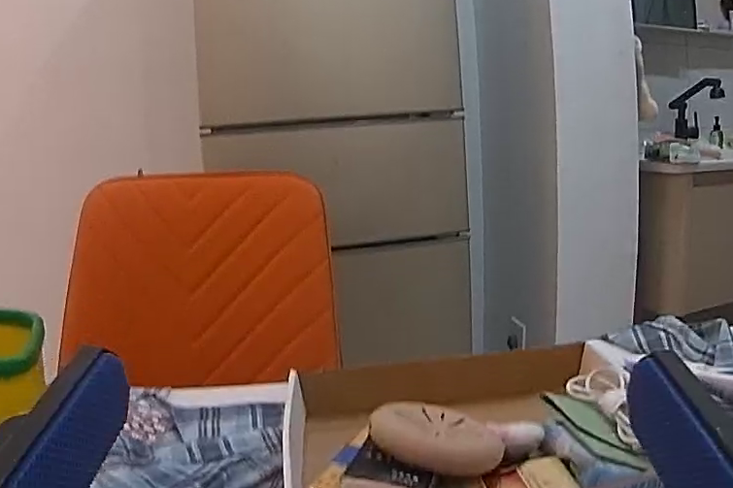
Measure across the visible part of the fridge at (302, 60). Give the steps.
Real span ≈ 51.5 cm
Edges: (198, 66), (457, 52)
Span in pixels = √((457 − 198)² + (66 − 52)²) = 259 px
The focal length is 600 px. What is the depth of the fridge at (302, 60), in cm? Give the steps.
Distance from the camera = focal length × real span ÷ span in pixels = 600 × 51.5 ÷ 259 = 119.3 cm
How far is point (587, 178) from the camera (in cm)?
136.0
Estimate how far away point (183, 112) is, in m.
1.587
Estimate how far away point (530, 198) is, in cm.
148.4
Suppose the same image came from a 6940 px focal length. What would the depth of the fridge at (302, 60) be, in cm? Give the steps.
Distance from the camera = focal length × real span ÷ span in pixels = 6940 × 51.5 ÷ 259 = 1380.0 cm
